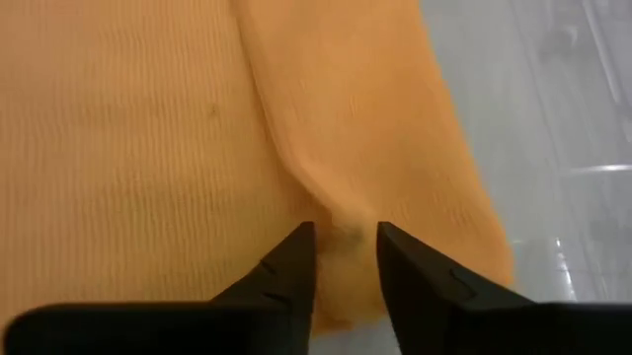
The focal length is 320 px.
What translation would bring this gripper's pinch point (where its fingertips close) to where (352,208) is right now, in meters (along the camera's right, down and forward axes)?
(0.004, -0.007, 0.020)

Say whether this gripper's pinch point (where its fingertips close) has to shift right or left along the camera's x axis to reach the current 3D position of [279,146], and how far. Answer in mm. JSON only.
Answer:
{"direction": "left", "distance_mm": 25}

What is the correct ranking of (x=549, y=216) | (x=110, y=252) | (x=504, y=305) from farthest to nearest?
1. (x=549, y=216)
2. (x=110, y=252)
3. (x=504, y=305)

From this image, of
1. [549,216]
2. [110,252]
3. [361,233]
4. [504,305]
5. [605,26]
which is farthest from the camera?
[605,26]

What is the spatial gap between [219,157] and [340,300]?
0.230 feet

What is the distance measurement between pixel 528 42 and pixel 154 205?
0.219m

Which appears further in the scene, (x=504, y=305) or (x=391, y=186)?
(x=391, y=186)

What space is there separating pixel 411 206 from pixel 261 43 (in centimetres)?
9.6

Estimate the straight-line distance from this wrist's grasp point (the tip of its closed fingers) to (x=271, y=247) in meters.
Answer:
0.030

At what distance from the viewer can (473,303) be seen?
0.057 meters

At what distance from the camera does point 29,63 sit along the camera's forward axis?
10.9 cm

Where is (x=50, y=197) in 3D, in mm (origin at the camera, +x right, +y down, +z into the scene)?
(-85, 6, 101)

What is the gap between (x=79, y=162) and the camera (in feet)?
0.347

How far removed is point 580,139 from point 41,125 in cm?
25.7

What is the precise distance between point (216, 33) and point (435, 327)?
0.133 meters

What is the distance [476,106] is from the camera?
0.537 ft

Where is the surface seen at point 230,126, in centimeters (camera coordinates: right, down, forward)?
(-3.4, -2.1, 12.6)

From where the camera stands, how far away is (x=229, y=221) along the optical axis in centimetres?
11.7

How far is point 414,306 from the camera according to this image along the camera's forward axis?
0.074 metres

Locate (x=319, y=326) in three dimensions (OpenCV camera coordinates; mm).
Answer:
(1, 54, 116)

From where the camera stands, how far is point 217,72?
13.0cm

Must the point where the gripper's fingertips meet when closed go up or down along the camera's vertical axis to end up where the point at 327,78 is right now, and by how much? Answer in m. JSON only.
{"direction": "up", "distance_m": 0.063}

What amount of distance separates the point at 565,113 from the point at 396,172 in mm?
123

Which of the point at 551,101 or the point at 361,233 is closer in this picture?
the point at 361,233

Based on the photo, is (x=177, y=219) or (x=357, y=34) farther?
(x=357, y=34)

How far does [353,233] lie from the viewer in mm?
126

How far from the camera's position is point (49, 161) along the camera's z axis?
104mm
